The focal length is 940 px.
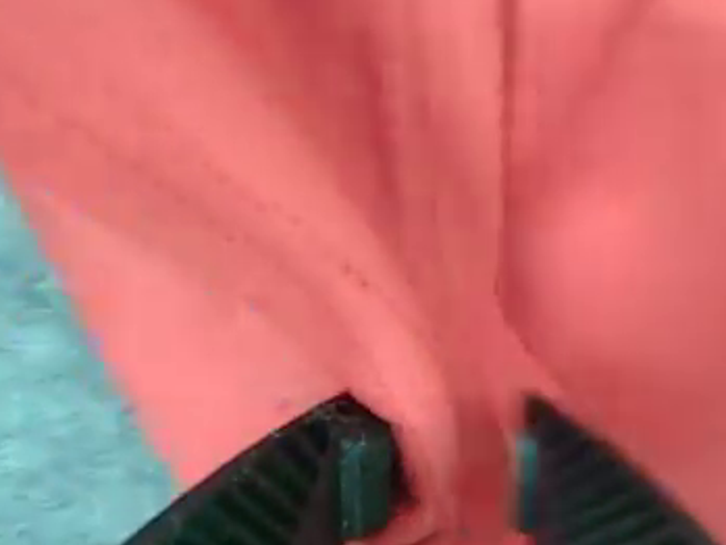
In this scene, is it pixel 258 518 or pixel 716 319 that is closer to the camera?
pixel 258 518

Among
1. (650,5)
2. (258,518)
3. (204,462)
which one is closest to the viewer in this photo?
(258,518)

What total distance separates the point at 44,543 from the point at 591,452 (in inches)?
3.78

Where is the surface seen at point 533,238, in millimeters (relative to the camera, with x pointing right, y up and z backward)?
(25, 5, -136)

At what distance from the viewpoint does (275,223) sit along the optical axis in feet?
0.414

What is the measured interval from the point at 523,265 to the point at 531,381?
0.059 ft

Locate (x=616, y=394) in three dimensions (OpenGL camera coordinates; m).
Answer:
(0.039, -0.019, -0.142)

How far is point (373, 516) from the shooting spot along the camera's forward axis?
4.90 inches

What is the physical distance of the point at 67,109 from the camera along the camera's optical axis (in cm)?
12.5

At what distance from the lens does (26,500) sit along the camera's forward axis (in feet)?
0.524

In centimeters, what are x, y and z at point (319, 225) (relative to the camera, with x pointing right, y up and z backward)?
(-0.6, 0.6, -12.6)

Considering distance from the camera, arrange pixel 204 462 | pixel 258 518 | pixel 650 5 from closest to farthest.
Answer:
pixel 258 518 < pixel 650 5 < pixel 204 462

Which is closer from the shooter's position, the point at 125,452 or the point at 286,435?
the point at 286,435

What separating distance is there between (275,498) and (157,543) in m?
0.015

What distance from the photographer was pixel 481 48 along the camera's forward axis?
0.416 ft

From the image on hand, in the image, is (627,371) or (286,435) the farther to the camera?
(627,371)

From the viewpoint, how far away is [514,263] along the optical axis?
0.138 m

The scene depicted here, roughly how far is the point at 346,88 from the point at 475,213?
2.5 centimetres

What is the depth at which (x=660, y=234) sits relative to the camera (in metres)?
0.135

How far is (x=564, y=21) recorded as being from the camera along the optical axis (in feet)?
0.416

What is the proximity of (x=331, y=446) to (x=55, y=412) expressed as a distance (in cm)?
5.7

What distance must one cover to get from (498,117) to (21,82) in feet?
0.205

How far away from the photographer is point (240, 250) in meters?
0.130
